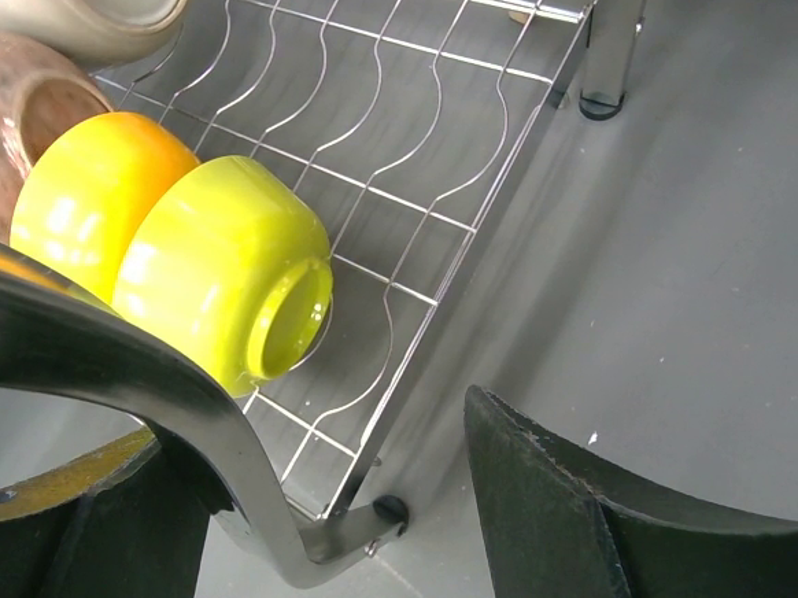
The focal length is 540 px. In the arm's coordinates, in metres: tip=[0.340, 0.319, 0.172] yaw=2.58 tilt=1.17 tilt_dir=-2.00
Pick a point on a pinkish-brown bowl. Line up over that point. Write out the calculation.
Pinkish-brown bowl: at (0, 95)
Spot straight below the gripper: (345, 398)
Error right in the image ≈ -0.167 m
Error up in the image ≈ 0.145 m
Image right, in the arm's axes = (cos(yaw), sin(yaw)) = (cos(2.58), sin(2.58)) = (-0.846, 0.533)
Image up, in the arm's axes = (-sin(yaw), cos(yaw)) = (-0.533, -0.846)
Move = error right × image right + error up × image up = -0.167 × (-0.846, 0.533) + 0.145 × (-0.533, -0.846) = (0.064, -0.212) m
New position = tip + move = (0.340, 0.319) + (0.064, -0.212) = (0.404, 0.107) m
Length of the move = √(0.064² + (-0.212)²) = 0.221 m
Lined up already (within 0.02 m)? 0.221 ≥ 0.02, so no
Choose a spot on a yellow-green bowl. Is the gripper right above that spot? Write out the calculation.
Yellow-green bowl: at (226, 273)
Spot straight below the gripper: (345, 398)
Error right in the image ≈ -0.050 m
Error up in the image ≈ 0.049 m
Image right, in the arm's axes = (cos(yaw), sin(yaw)) = (cos(2.58), sin(2.58)) = (-0.846, 0.533)
Image up, in the arm's axes = (-sin(yaw), cos(yaw)) = (-0.533, -0.846)
Move = error right × image right + error up × image up = -0.050 × (-0.846, 0.533) + 0.049 × (-0.533, -0.846) = (0.016, -0.068) m
New position = tip + move = (0.340, 0.319) + (0.016, -0.068) = (0.356, 0.251) m
Length of the move = √(0.016² + (-0.068)²) = 0.070 m
Lined up (within 0.02 m)? 0.070 ≥ 0.02, so no
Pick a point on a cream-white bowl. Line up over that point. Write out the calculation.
Cream-white bowl: at (95, 26)
Spot straight below the gripper: (345, 398)
Error right in the image ≈ -0.150 m
Error up in the image ≈ 0.205 m
Image right, in the arm's axes = (cos(yaw), sin(yaw)) = (cos(2.58), sin(2.58)) = (-0.846, 0.533)
Image up, in the arm's axes = (-sin(yaw), cos(yaw)) = (-0.533, -0.846)
Move = error right × image right + error up × image up = -0.150 × (-0.846, 0.533) + 0.205 × (-0.533, -0.846) = (0.018, -0.253) m
New position = tip + move = (0.340, 0.319) + (0.018, -0.253) = (0.358, 0.066) m
Length of the move = √(0.018² + (-0.253)²) = 0.254 m
Lined up already (within 0.02 m)? 0.254 ≥ 0.02, so no
